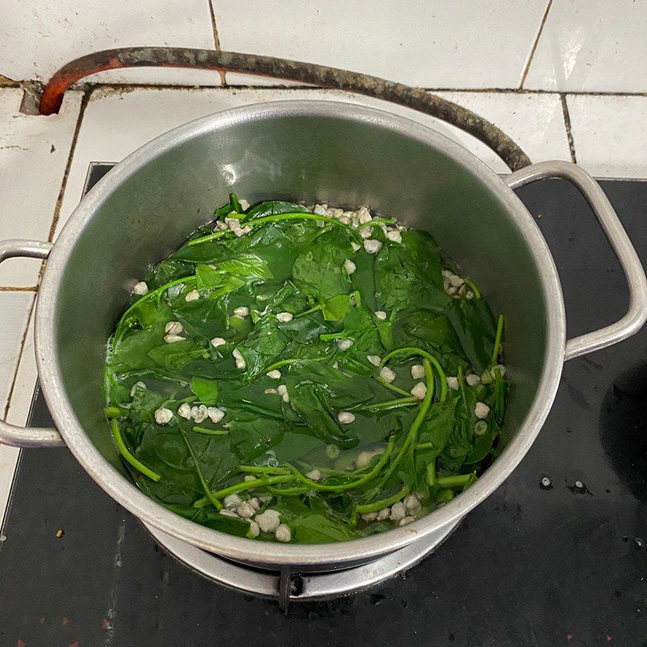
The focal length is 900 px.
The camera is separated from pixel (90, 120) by 58.2 cm.
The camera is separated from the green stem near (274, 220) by 50.0 cm.
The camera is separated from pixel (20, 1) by 53.7 cm.
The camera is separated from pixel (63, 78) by 56.6 cm.
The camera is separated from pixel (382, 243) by 50.3 cm.
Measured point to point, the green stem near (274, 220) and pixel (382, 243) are 6.2 cm apart.
